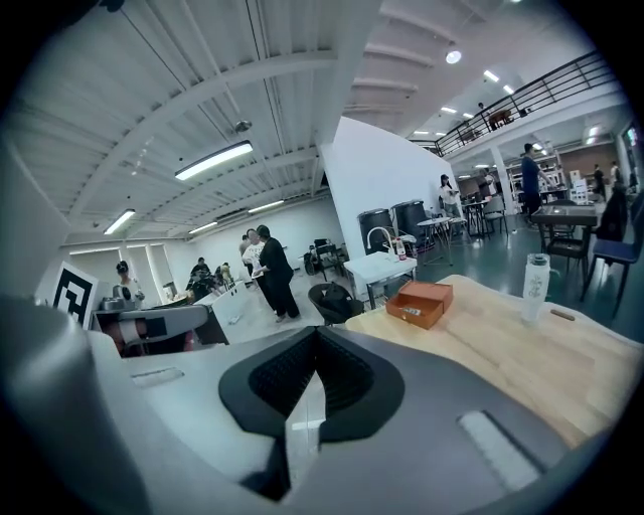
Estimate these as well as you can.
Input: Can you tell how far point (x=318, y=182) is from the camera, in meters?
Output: 4.07 m
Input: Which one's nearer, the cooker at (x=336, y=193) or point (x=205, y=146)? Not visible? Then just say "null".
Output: null
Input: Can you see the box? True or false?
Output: true
